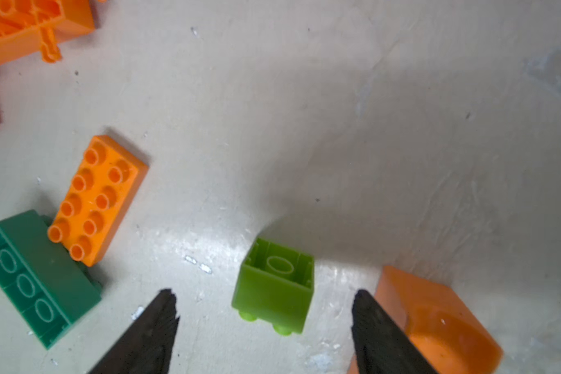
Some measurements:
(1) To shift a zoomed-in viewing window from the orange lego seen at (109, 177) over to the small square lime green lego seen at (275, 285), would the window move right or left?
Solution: right
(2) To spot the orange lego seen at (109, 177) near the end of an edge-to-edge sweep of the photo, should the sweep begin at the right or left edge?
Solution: right
